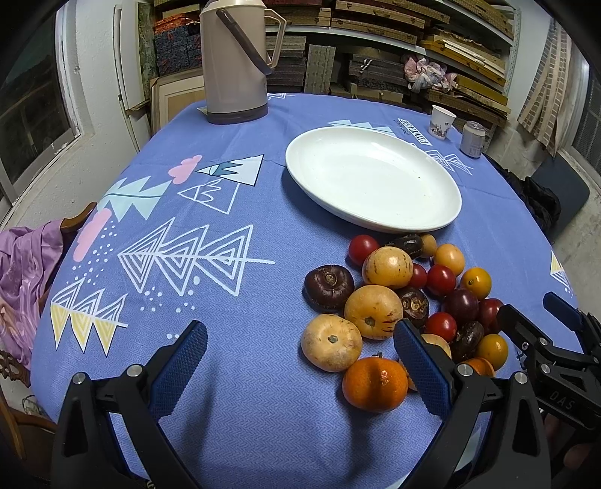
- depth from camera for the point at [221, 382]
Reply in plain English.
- From the viewpoint of this photo, the point at [221, 382] is 15.1 cm away.
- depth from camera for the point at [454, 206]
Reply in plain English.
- From the viewpoint of this photo, the point at [454, 206] is 25.6 cm away.
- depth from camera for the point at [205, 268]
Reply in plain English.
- From the viewpoint of this photo, the point at [205, 268] is 21.4 cm away.
